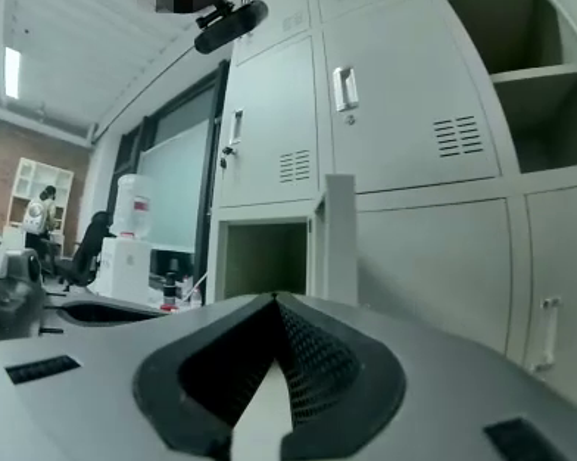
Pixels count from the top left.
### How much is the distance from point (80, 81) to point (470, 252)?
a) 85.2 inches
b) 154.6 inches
b

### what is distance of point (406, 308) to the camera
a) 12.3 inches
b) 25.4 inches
a

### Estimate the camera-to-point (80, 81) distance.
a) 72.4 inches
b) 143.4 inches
a

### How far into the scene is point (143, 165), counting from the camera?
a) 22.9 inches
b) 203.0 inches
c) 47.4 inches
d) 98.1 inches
d

